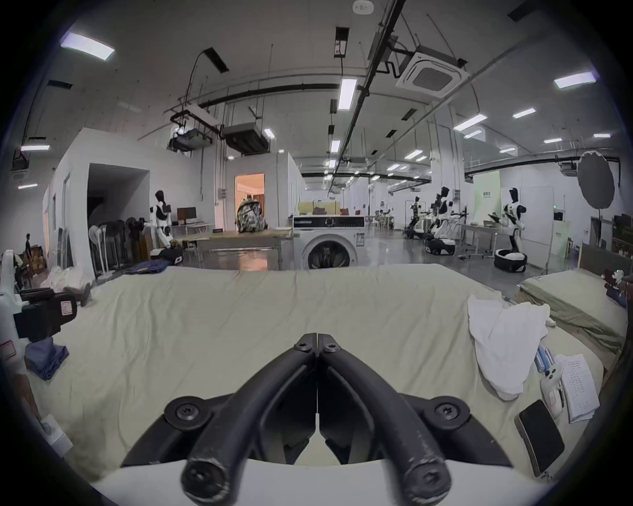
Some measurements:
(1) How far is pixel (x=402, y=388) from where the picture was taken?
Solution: Somewhere near 26.1 cm.
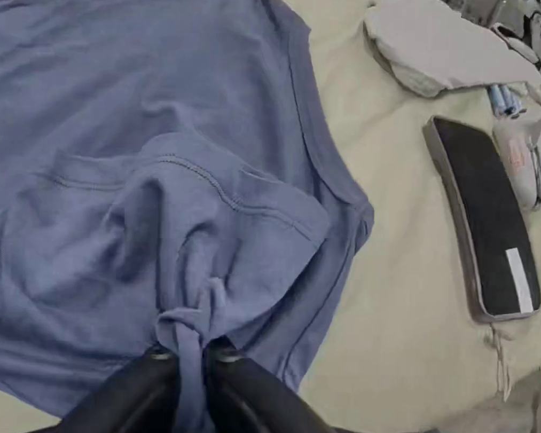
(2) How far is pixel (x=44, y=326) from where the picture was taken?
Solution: Somewhere near 13.4 cm.
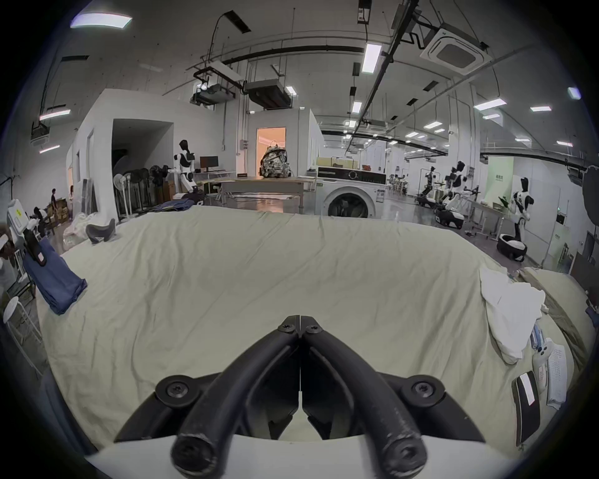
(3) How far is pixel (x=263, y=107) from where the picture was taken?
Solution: Somewhere near 508.4 cm.
